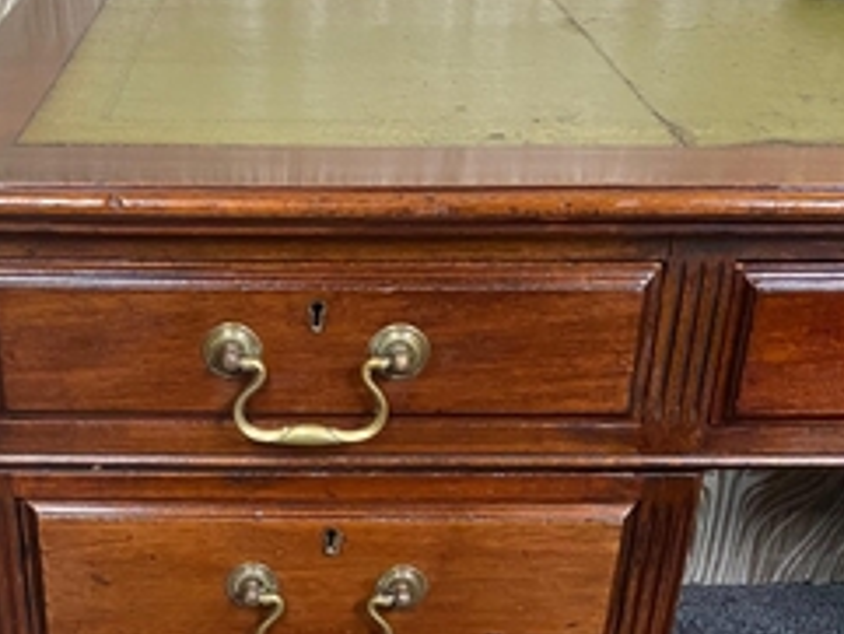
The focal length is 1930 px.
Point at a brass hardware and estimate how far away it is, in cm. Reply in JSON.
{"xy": [313, 436], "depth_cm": 111.3}
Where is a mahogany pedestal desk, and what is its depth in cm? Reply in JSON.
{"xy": [369, 481], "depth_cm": 114.8}
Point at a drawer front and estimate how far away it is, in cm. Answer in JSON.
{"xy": [320, 341], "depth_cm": 109.6}
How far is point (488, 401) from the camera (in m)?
1.116
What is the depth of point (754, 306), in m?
1.091
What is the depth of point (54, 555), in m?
1.171
